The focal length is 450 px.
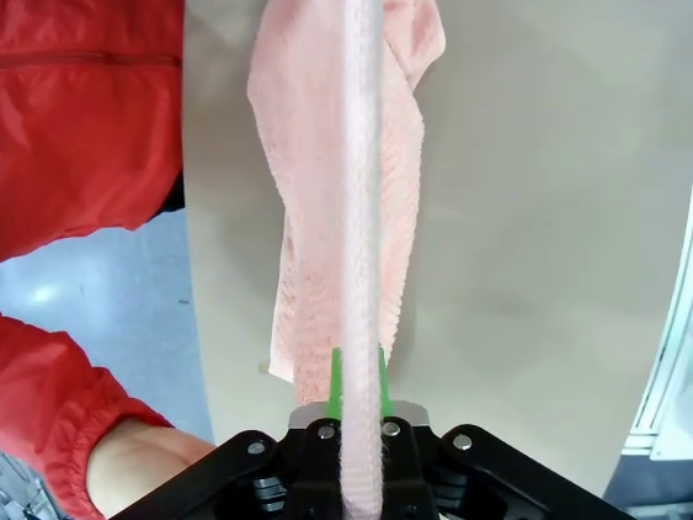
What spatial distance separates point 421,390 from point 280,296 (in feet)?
0.68

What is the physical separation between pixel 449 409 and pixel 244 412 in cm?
29.4

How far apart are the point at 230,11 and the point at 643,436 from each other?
0.89 metres

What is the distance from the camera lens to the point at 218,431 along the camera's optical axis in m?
0.64

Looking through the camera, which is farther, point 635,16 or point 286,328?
point 286,328

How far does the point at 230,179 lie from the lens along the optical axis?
0.52 metres

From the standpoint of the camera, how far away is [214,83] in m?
0.49

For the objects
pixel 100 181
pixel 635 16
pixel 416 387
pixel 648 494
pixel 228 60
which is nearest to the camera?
pixel 635 16

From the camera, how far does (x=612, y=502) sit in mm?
1578

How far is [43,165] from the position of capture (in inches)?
13.57

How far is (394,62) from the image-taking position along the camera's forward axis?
0.38m

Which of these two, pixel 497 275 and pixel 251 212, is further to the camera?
pixel 251 212

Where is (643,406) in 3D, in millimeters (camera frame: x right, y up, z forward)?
(486, -243, 595)

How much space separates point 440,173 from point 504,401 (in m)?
0.28

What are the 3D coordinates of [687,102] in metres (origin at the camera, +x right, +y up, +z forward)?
(0.357, 0.165, 0.351)

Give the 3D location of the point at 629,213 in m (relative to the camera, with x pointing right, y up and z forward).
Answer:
(0.298, 0.048, 0.404)

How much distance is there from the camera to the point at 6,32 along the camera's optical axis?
0.26m

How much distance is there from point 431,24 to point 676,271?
0.38 m

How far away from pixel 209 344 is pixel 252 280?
0.421 ft

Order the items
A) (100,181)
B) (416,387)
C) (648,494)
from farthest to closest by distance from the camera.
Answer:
(648,494), (416,387), (100,181)

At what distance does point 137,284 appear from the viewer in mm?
1737

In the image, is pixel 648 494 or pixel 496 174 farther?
pixel 648 494

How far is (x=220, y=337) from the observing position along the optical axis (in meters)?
0.59
